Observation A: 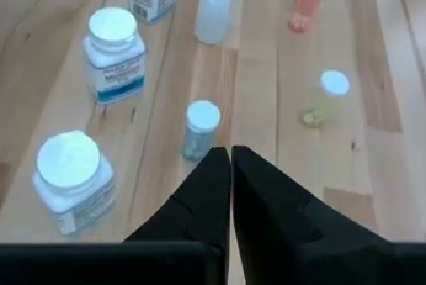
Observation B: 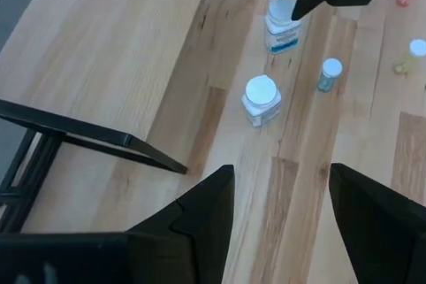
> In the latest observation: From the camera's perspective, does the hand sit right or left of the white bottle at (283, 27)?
Left.
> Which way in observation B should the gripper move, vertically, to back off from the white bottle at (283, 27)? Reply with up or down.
Down.
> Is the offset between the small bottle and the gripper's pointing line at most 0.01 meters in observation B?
No.
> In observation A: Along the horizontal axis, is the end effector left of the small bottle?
No.
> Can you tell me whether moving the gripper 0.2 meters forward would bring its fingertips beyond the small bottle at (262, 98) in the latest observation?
No.
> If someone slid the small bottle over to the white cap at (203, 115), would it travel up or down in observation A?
Down.
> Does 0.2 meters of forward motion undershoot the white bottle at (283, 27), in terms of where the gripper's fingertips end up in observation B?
Yes.
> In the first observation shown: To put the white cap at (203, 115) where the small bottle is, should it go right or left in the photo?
Left.
